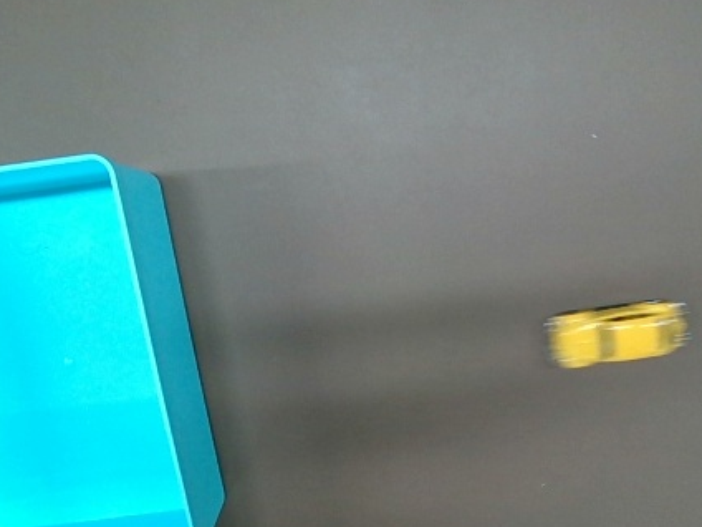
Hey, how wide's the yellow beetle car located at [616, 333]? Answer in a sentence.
To fit around the yellow beetle car located at [616, 333], the fingers should spread 48 mm.
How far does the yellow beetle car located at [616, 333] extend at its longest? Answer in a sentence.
The true length of the yellow beetle car located at [616, 333], not its pixel size, is 115 mm.
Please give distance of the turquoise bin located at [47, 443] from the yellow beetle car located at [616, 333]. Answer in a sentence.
Measured in 3D, the distance from the turquoise bin located at [47, 443] to the yellow beetle car located at [616, 333] is 509 mm.
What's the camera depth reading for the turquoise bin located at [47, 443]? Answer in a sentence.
The depth of the turquoise bin located at [47, 443] is 573 mm.
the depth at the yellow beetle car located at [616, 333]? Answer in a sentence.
The camera's distance to the yellow beetle car located at [616, 333] comes out to 528 mm.
